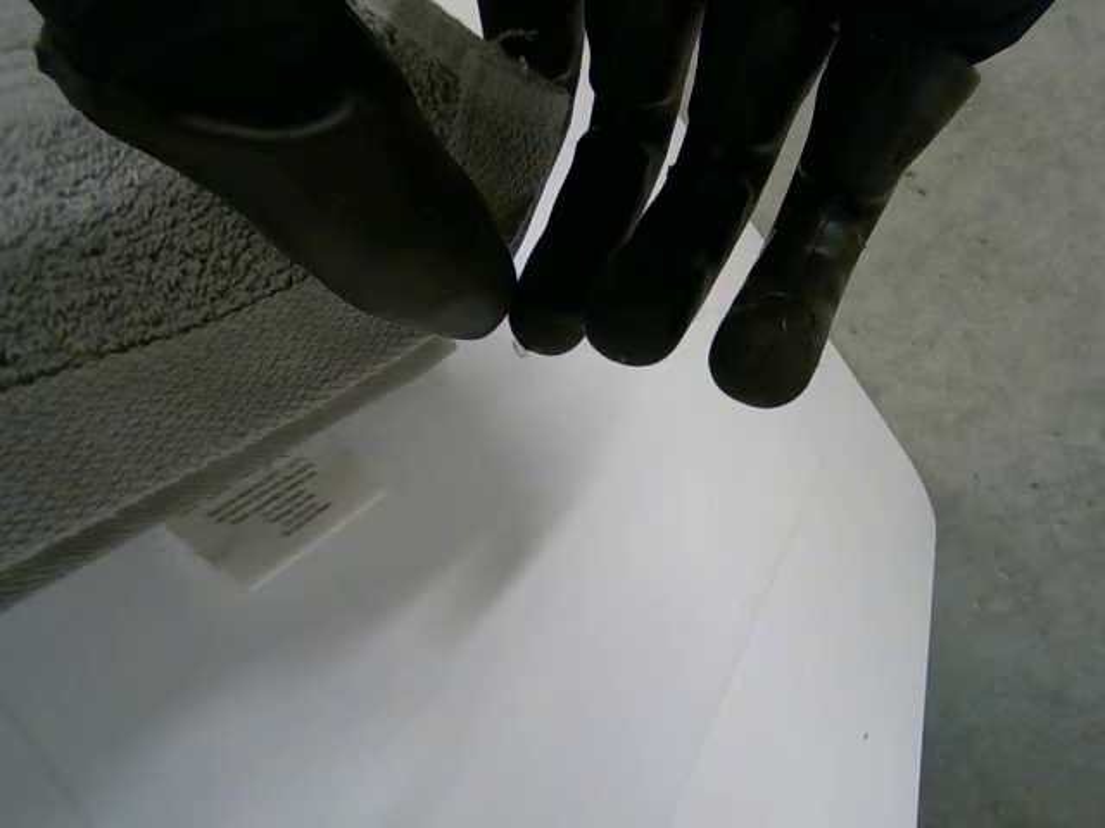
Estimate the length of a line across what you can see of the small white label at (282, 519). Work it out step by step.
Actual span ≈ 2.2 cm
Opposite edges: (251, 473), (304, 552)
Apparent span = √((304 - 251)² + (552 - 473)²) = 95 px
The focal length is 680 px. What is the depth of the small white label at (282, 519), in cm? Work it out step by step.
Depth = focal length × actual span / apparent span = 680 × 2.2 / 95 = 15.7 cm
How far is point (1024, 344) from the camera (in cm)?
49.5
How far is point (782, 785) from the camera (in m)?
0.248
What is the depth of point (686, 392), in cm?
32.4
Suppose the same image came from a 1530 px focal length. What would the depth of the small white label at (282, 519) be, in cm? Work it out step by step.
Depth = focal length × actual span / apparent span = 1530 × 2.2 / 95 = 35.4 cm
